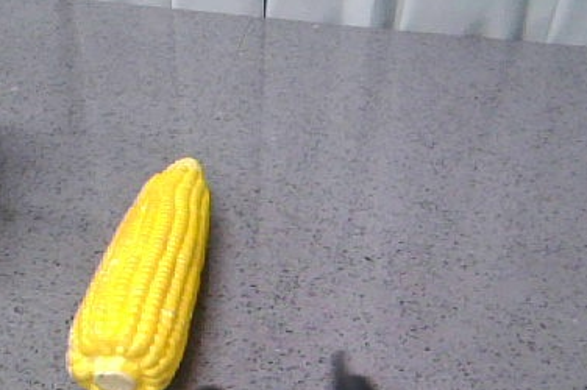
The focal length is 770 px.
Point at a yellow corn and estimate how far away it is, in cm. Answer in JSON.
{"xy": [128, 333], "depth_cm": 32.4}
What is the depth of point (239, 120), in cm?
57.3
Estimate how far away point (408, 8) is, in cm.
71.8
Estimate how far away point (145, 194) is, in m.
0.42
